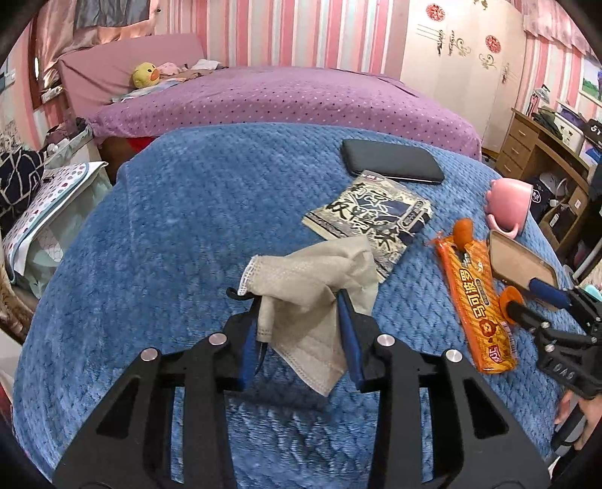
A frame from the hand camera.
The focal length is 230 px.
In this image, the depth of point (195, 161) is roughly 28.3cm.
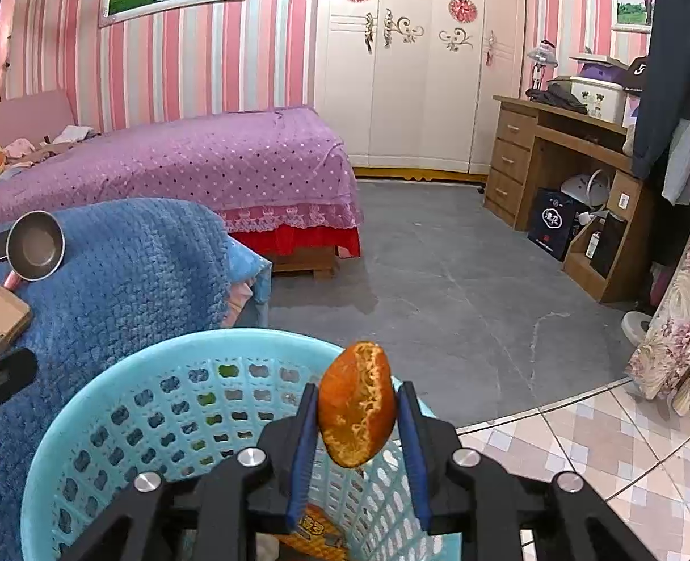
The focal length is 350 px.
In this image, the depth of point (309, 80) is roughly 252.9cm.
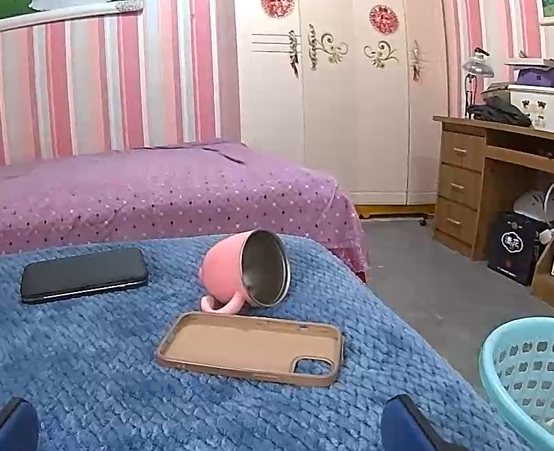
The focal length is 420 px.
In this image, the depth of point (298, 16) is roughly 240.3cm.
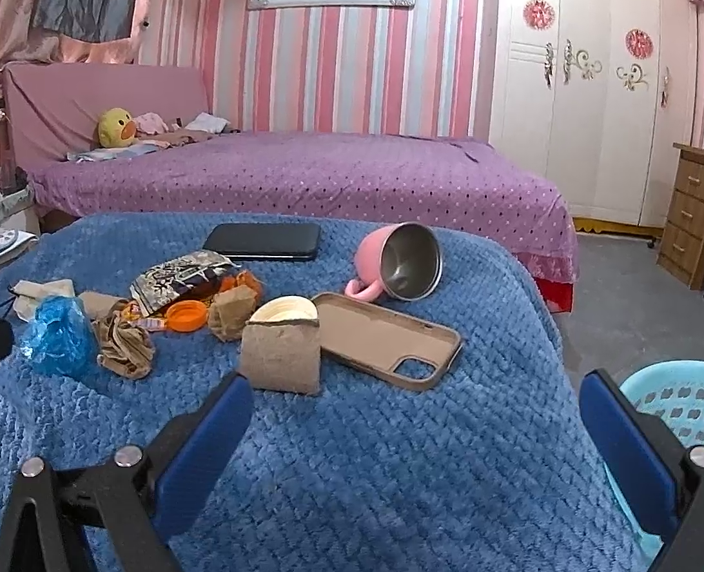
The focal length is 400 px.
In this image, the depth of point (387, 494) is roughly 19.8cm.
